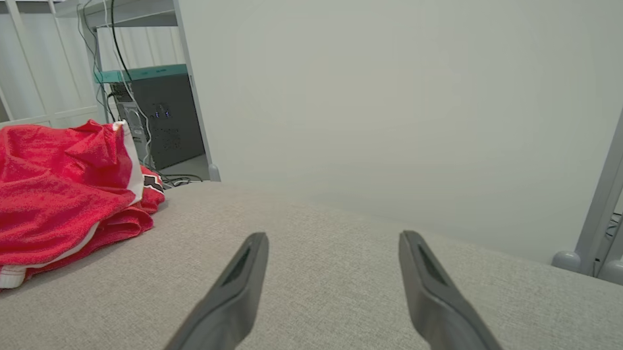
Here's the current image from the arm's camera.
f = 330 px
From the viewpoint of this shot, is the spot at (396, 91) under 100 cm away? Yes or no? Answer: Yes.
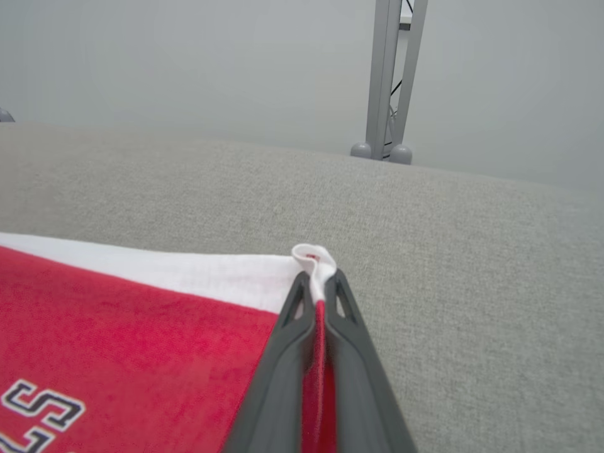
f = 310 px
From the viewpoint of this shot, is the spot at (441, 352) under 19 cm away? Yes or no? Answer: Yes.
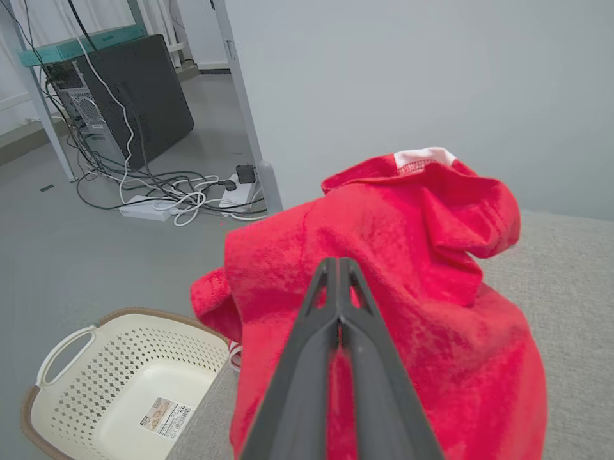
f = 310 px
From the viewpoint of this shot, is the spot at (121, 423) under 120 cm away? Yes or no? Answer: Yes.
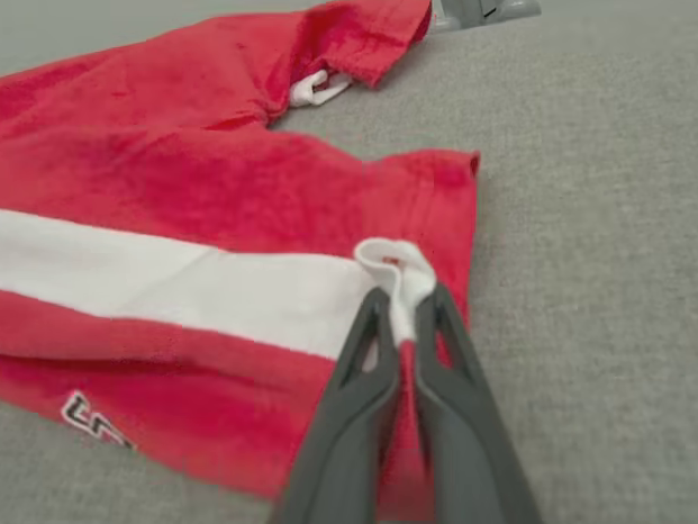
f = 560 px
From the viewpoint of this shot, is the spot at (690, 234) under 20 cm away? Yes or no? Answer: Yes.
